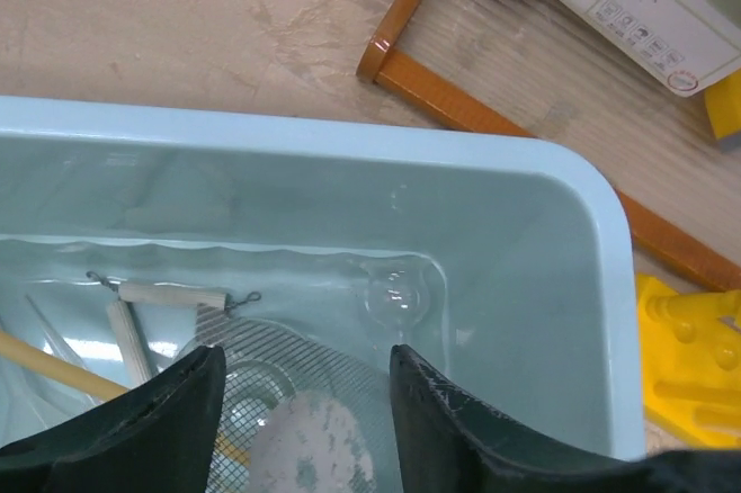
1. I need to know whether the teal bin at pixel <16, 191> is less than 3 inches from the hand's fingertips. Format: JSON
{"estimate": false}
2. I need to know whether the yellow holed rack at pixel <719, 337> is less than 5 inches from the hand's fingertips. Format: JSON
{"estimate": false}
